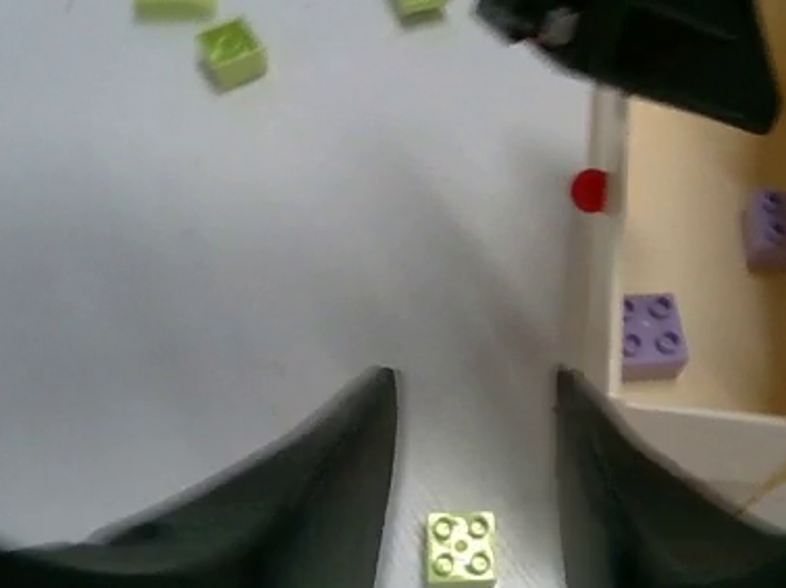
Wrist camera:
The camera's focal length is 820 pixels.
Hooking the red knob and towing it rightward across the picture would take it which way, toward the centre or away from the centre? away from the centre
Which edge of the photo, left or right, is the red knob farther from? left
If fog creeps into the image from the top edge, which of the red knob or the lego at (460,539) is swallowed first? the red knob
